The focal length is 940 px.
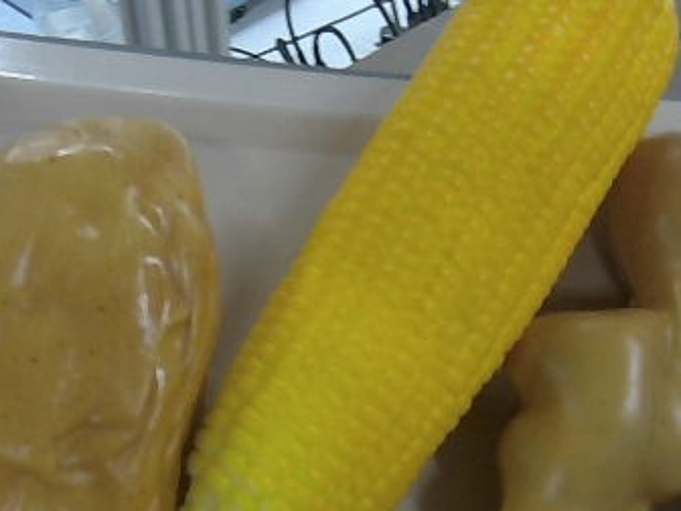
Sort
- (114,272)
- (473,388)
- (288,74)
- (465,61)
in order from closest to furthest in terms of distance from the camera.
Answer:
(114,272) < (473,388) < (465,61) < (288,74)

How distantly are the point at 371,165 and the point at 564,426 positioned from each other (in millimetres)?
68

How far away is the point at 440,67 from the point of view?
0.222 m

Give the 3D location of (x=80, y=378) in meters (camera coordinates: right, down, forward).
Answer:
(-0.046, 0.022, 0.164)

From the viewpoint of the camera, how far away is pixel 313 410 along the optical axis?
7.00 inches

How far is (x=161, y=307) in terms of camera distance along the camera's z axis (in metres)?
0.173

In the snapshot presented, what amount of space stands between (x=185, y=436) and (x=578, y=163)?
0.107 meters

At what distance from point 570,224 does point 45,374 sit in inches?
4.56

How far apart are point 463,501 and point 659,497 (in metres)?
0.042

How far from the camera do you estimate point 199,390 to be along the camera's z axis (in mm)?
181

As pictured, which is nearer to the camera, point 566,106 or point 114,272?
point 114,272

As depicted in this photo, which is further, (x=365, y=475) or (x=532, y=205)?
(x=532, y=205)

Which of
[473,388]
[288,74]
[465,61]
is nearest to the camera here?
[473,388]

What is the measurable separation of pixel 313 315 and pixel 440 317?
0.026 m

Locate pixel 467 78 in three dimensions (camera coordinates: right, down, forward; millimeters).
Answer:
(28, -40, 216)

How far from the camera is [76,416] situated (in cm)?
16.4

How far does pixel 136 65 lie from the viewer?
0.251m

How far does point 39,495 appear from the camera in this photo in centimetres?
16.1

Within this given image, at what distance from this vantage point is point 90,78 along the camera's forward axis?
24.8 cm

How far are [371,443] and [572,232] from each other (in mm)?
68

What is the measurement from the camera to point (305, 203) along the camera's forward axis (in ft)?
0.820

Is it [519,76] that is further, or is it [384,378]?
[519,76]

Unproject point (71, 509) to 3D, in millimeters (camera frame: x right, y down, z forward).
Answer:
(-47, 45, 162)
